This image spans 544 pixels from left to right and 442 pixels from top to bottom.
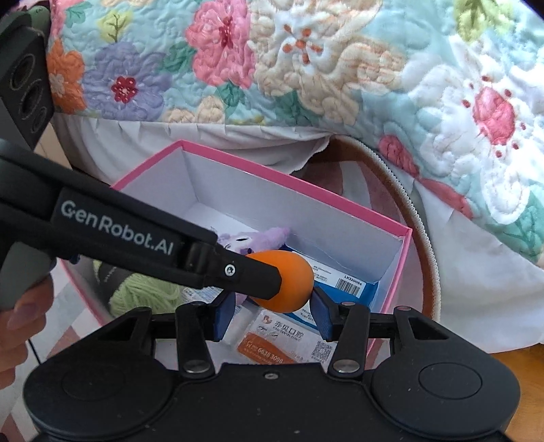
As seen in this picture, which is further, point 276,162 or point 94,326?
point 276,162

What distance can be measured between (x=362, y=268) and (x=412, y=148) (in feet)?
0.446

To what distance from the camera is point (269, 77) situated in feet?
0.695

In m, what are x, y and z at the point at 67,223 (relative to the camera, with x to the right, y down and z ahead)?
(-0.047, -0.003, 0.044)

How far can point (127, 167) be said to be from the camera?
0.370m

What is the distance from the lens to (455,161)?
0.138 metres

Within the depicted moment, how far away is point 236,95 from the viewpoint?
28.0cm

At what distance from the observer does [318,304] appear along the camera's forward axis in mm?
120

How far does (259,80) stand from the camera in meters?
0.224

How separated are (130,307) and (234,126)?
245 mm

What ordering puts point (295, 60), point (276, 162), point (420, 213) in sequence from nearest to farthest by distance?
point (295, 60)
point (420, 213)
point (276, 162)

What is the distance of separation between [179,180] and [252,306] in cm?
19.5

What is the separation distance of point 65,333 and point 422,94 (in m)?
0.440

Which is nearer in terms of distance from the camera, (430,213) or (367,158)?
(430,213)

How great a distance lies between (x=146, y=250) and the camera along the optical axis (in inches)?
2.33

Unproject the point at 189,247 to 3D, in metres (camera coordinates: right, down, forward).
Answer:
(-0.023, 0.003, 0.070)

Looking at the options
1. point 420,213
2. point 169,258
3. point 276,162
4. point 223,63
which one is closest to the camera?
point 169,258

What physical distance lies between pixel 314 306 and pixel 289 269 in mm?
24

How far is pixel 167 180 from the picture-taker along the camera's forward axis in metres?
0.301

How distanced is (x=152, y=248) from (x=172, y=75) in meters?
0.341

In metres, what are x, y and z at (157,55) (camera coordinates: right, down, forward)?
(-0.159, -0.253, 0.262)

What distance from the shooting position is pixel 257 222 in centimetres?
31.2
